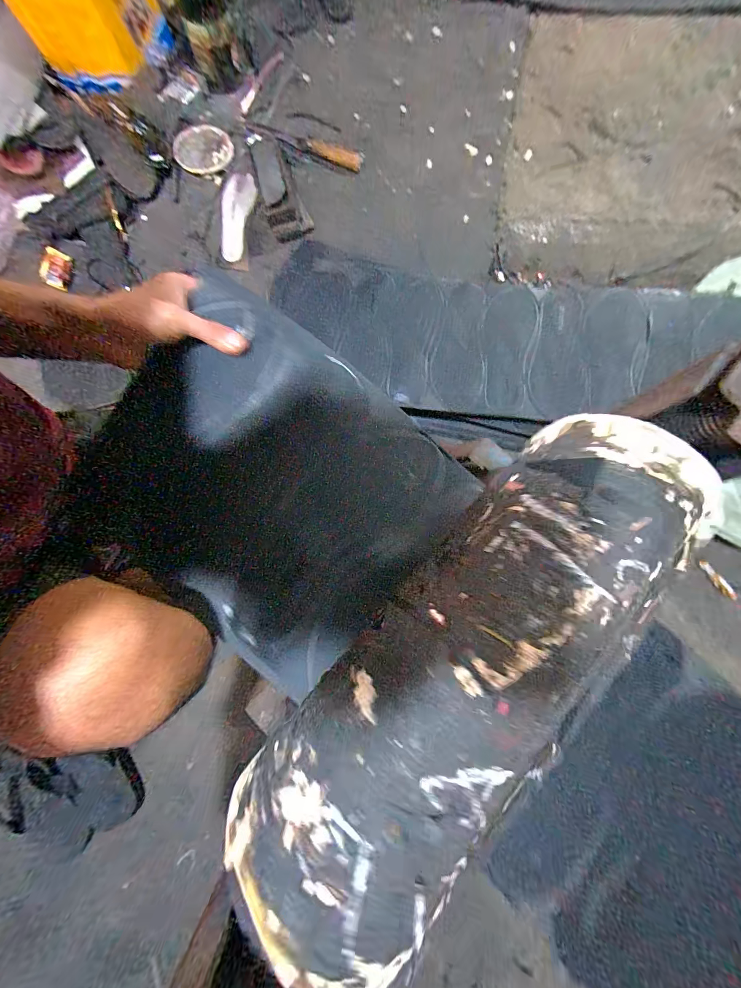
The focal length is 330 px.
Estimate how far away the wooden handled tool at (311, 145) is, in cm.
73.8
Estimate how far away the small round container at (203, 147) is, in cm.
75.5
